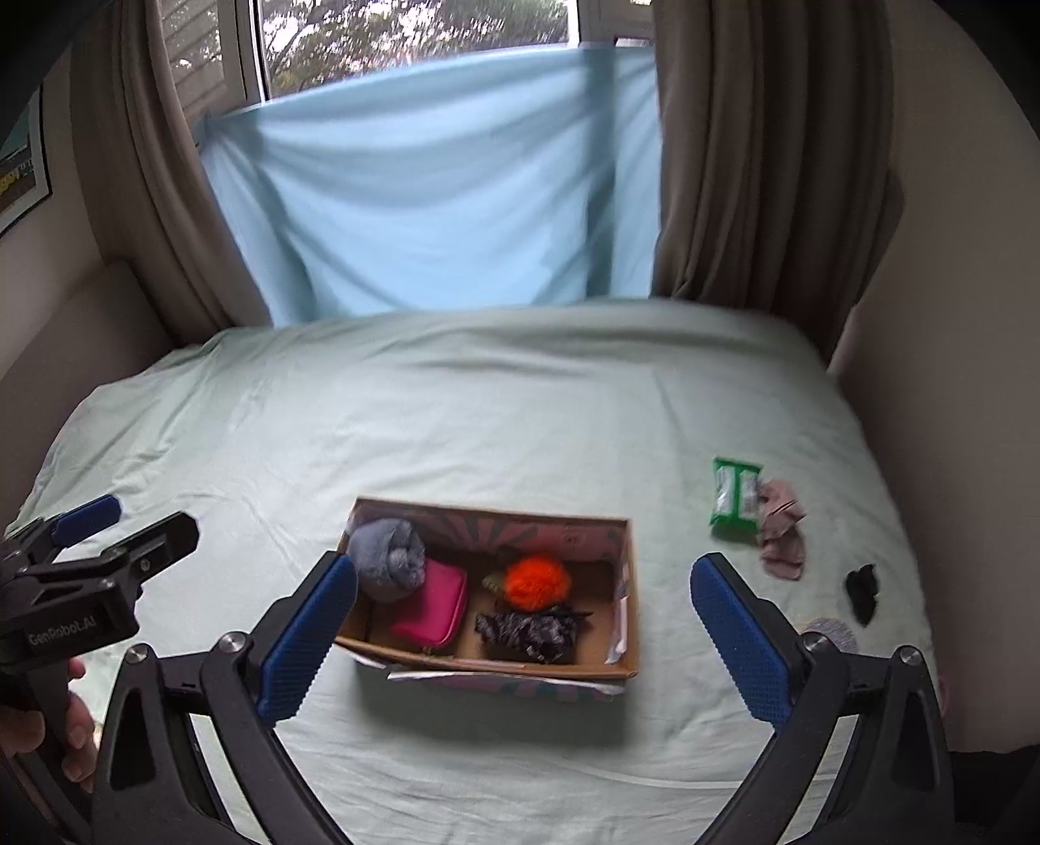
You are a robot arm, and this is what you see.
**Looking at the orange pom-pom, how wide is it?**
roughly 74 millimetres

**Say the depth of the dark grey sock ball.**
roughly 398 millimetres

